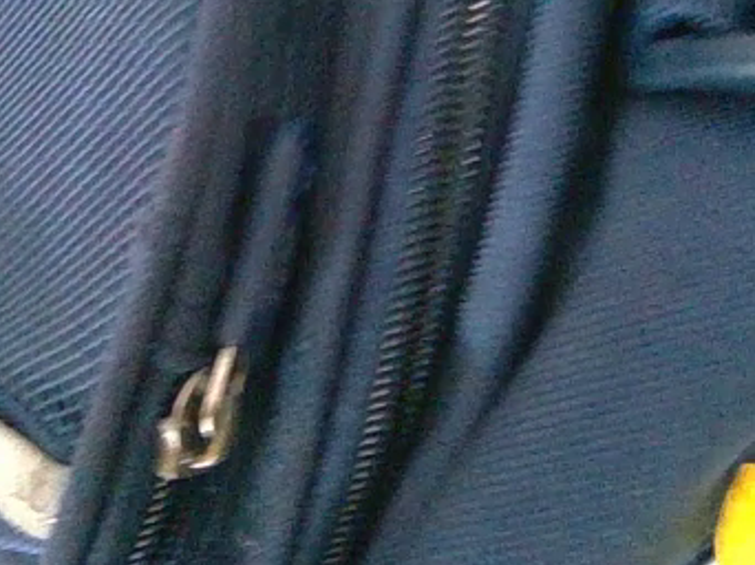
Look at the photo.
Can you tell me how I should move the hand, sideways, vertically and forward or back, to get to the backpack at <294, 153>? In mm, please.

0 mm right, 28 mm up and 31 mm forward

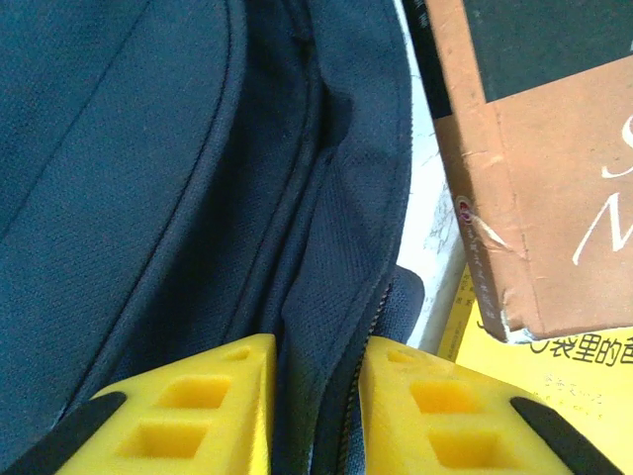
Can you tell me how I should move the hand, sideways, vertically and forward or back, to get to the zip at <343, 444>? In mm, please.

6 mm right, 11 mm down and 16 mm back

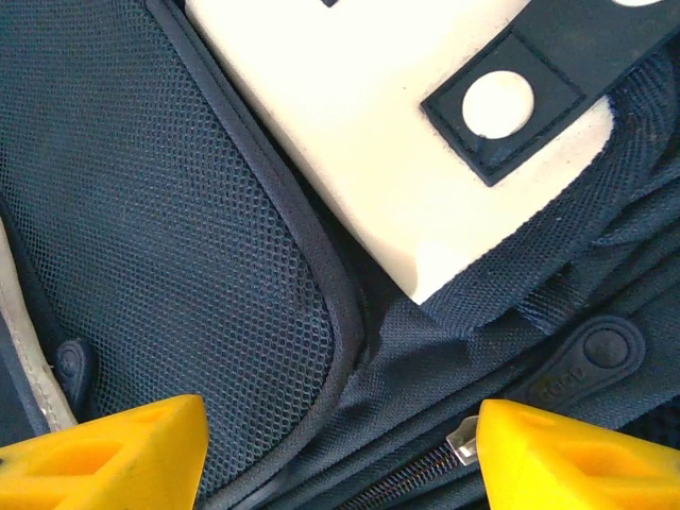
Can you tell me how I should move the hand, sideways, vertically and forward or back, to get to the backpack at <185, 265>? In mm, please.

45 mm left, 20 mm up and 37 mm forward

